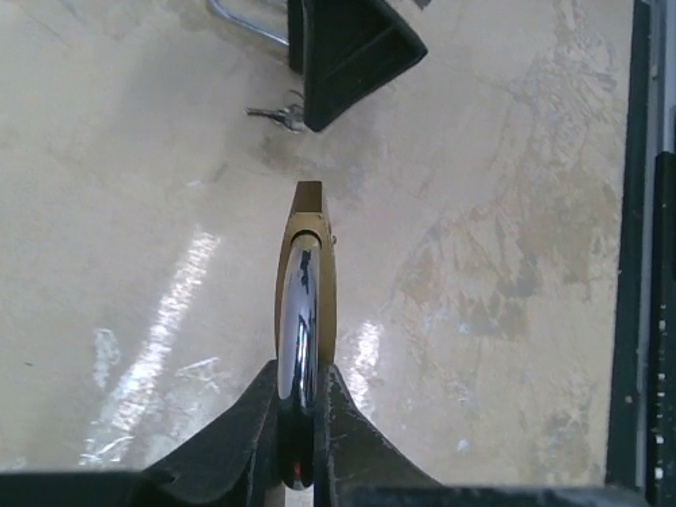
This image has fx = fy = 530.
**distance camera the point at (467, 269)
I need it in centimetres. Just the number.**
37.4

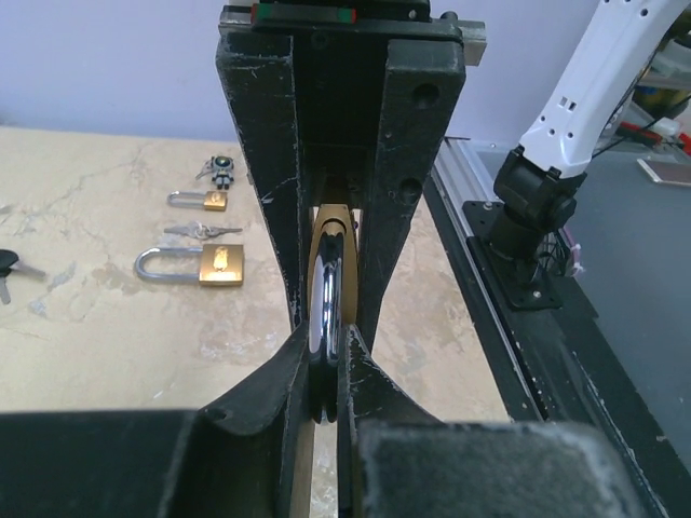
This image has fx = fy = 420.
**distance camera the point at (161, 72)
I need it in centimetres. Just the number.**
62.4

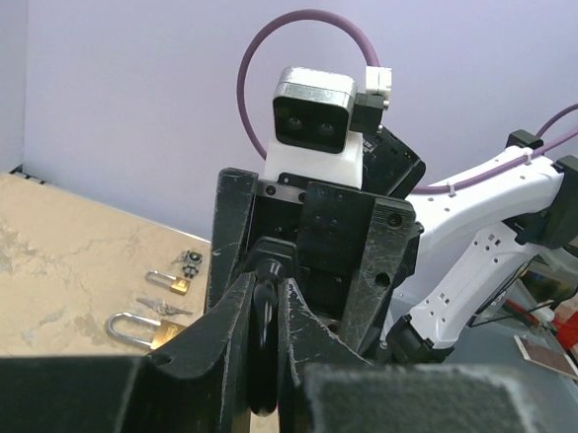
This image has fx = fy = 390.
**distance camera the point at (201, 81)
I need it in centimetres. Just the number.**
70.0

